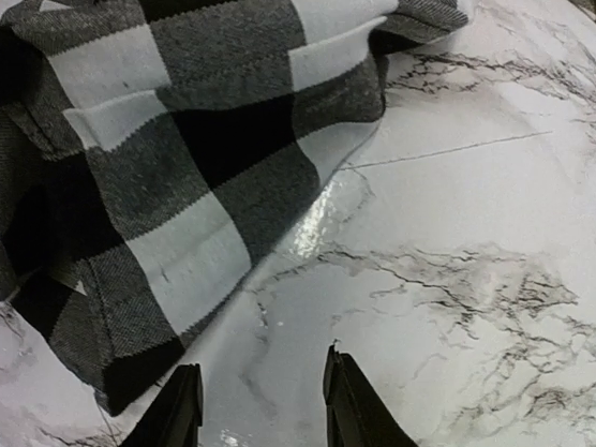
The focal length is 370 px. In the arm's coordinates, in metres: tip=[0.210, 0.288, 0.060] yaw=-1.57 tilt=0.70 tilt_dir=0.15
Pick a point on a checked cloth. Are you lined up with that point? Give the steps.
Checked cloth: pixel (208, 84)
Going straight down, the gripper lands at: (268, 350)
Error right in the picture: about -0.011 m
Error up in the picture: about 0.082 m
Picture right, in the arm's axes = (cos(yaw), sin(yaw)) = (cos(-1.57), sin(-1.57)) = (0.001, -1.000)
Picture up, in the arm's axes = (-sin(yaw), cos(yaw)) = (1.000, 0.001)
Move = error right * picture right + error up * picture up = -0.011 * (0.001, -1.000) + 0.082 * (1.000, 0.001) = (0.082, 0.011) m
Goal = tip + move = (0.210, 0.288) + (0.082, 0.011) = (0.292, 0.299) m
Distance to move = sqrt(0.082^2 + 0.011^2) = 0.083 m
Lined up (within 0.02 m)? 0.083 >= 0.02, so no
